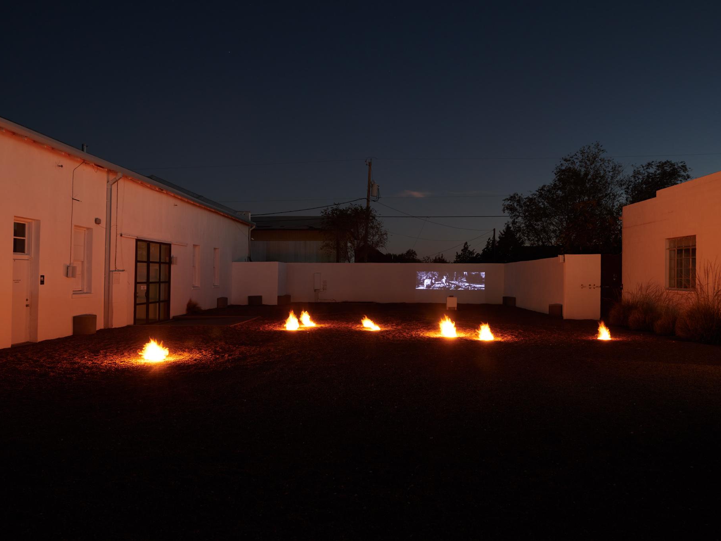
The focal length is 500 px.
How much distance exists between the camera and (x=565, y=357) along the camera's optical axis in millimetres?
8739

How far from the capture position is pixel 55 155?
10488mm

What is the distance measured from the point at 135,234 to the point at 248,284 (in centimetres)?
876

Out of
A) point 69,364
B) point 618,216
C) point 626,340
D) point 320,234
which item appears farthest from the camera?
point 320,234

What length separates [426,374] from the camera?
726 cm

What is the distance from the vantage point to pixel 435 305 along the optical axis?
23.0 meters

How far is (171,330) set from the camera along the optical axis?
496 inches

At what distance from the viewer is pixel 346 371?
7508 millimetres

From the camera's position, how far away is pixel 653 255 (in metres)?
14.2

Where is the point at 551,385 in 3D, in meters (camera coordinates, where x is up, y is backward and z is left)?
(-1.52, -6.51, -2.52)

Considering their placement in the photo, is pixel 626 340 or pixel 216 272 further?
pixel 216 272

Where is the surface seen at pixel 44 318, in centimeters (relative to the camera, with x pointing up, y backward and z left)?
(-96, -1034, 639)

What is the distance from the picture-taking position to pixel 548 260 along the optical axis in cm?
1812

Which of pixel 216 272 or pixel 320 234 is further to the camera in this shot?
pixel 320 234

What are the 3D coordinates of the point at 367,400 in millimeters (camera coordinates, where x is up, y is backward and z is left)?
(-1504, -5798, -78)

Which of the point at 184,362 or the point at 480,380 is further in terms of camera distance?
the point at 184,362

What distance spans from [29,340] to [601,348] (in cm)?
1138

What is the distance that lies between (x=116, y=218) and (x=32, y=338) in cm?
364

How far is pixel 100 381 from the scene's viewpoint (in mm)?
6879

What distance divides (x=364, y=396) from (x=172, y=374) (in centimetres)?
306

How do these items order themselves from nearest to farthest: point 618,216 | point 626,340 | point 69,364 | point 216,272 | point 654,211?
point 69,364 < point 626,340 < point 654,211 < point 216,272 < point 618,216

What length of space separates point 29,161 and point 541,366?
10.1 metres

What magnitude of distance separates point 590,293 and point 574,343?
256 inches
